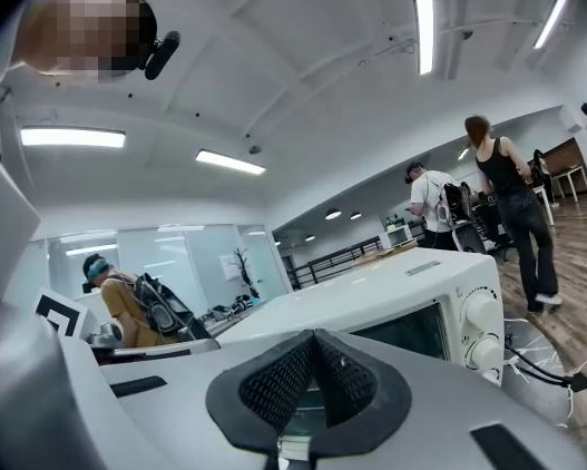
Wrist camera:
I want to know how far the surface at 388,128 is from the camera.

2.67 meters

I want to know how far the surface at 218,207 is from the camera.

3.51 meters

I want to know how far the surface at 436,273 is from the camera.

0.15 meters

I want to know how far the surface at 444,262 is from the camera.

0.16 meters

I want to know how far the surface at 309,123 is from the camera.

3.03 meters

I want to know how far the surface at 367,168 is from the camera.

3.02 meters

